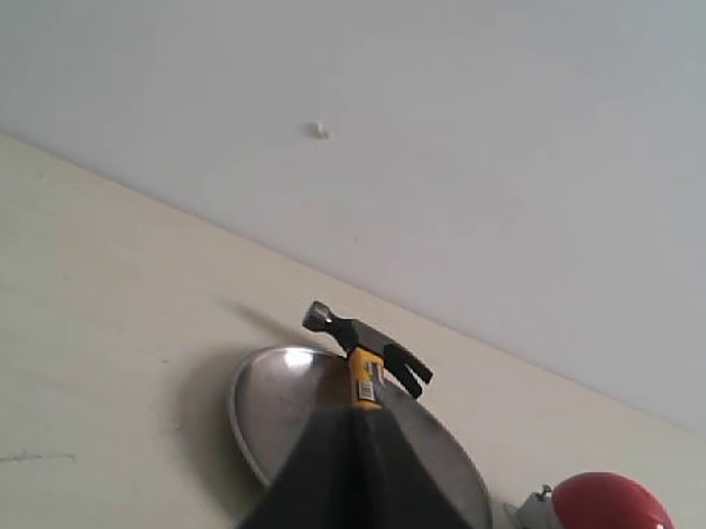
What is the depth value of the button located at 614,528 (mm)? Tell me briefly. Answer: Depth: 496 millimeters.
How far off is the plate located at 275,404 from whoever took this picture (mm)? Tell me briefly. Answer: Estimated at 504 millimeters.
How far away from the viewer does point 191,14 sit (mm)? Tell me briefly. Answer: Estimated at 592 millimeters.
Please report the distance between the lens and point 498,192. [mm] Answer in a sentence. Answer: The depth is 704 millimeters.
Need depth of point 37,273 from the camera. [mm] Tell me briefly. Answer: Roughly 495 millimeters.
